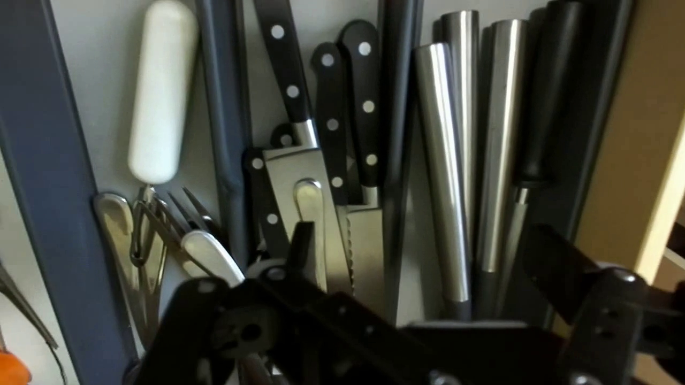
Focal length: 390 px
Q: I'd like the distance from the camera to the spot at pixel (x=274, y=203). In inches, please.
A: about 10.4 inches
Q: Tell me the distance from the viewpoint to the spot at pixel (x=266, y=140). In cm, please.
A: about 26.5 centimeters
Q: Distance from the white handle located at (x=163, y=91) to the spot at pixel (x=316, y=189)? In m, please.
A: about 0.108 meters
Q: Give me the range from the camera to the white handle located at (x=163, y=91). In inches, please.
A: about 9.1 inches
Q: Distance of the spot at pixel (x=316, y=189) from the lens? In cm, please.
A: about 25.7 centimeters
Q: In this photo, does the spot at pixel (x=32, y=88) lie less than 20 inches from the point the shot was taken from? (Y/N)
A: Y
